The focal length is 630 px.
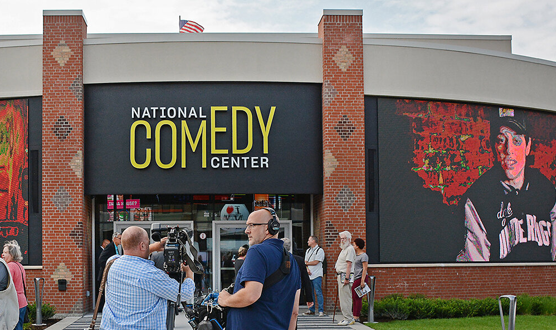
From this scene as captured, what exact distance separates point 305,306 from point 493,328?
17.4 ft

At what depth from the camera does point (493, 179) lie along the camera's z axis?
1883 cm

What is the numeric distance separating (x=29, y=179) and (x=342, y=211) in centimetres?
849

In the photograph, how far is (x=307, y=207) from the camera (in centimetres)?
1833

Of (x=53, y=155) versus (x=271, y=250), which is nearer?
(x=271, y=250)

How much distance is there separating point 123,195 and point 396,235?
7624mm

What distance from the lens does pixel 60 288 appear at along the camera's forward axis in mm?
15937

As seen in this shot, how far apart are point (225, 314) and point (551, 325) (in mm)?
12374

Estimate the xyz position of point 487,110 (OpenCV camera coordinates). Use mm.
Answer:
(5941, -1529, 19105)

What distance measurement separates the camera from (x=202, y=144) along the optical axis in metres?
16.8

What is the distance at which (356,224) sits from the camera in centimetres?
1716

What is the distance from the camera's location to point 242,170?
55.9 feet

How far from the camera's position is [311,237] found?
51.7 feet

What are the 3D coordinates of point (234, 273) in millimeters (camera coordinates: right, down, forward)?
(-1197, 2977, 17004)

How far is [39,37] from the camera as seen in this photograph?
58.5 feet

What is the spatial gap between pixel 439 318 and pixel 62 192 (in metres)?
10.2

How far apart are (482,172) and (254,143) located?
667cm

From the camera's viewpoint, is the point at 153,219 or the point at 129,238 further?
the point at 153,219

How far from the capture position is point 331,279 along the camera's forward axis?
16752 millimetres

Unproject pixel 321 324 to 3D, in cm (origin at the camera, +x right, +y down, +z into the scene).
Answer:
(99, 364, 1432)

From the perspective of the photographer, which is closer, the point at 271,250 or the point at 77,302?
the point at 271,250
